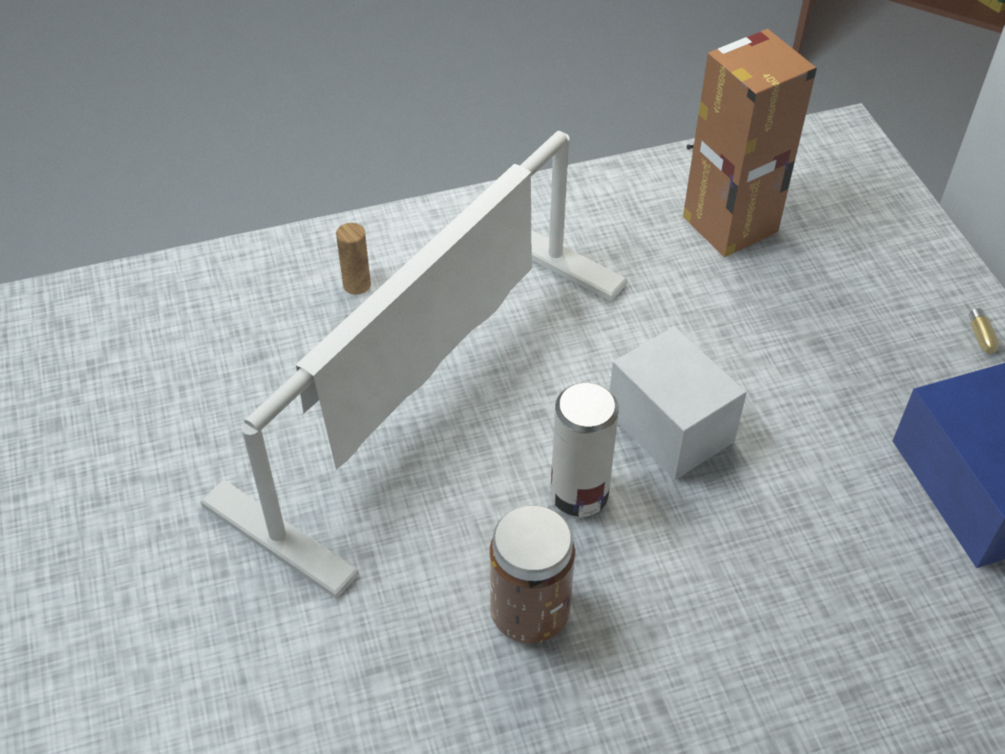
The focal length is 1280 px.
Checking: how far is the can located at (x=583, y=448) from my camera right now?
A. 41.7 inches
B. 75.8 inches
A
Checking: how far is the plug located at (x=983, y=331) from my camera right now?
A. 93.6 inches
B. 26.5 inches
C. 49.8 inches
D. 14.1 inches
C
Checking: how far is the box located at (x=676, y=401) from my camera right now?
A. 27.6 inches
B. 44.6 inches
B
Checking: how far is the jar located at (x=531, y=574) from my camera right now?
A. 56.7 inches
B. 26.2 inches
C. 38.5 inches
C
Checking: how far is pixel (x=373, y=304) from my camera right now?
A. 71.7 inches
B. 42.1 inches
B
